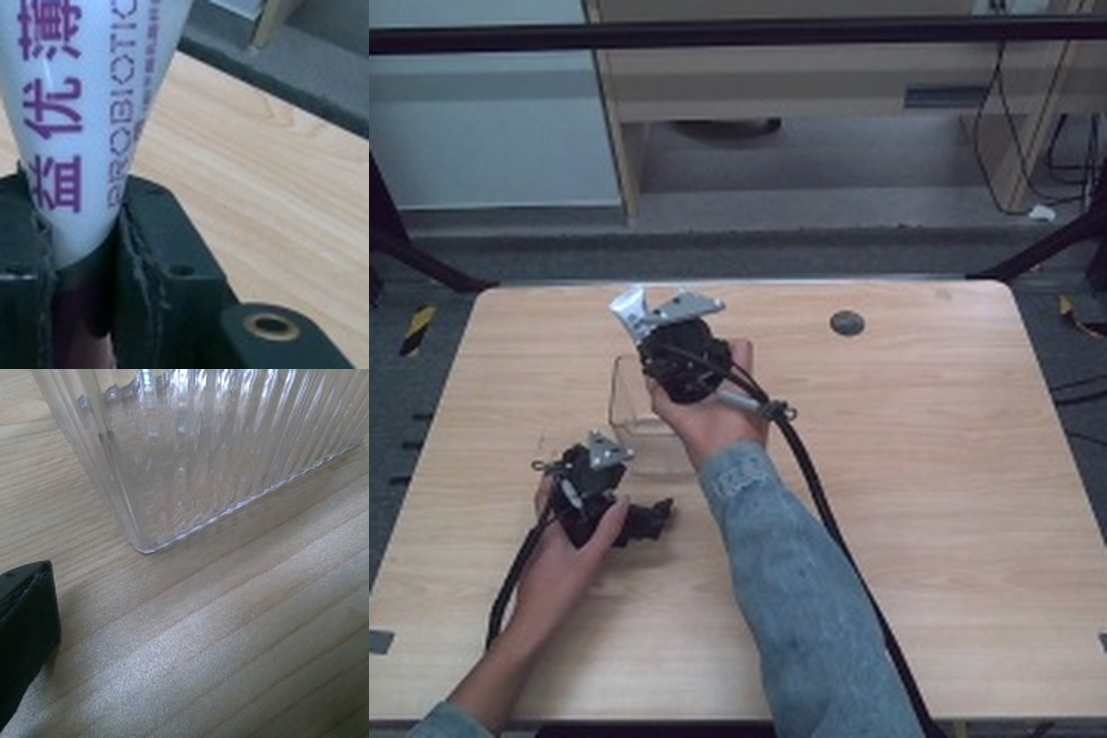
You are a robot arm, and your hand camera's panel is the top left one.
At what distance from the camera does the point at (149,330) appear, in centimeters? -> 8.1 cm or so.
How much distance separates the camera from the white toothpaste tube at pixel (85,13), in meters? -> Roughly 0.079 m from the viewpoint.
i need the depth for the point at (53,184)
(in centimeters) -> The camera is 8.8 cm from the point at (53,184).
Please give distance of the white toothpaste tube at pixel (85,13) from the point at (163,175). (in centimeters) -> About 26.0 cm apart.
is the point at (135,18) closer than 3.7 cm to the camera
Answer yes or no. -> no
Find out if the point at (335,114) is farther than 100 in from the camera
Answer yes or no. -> no
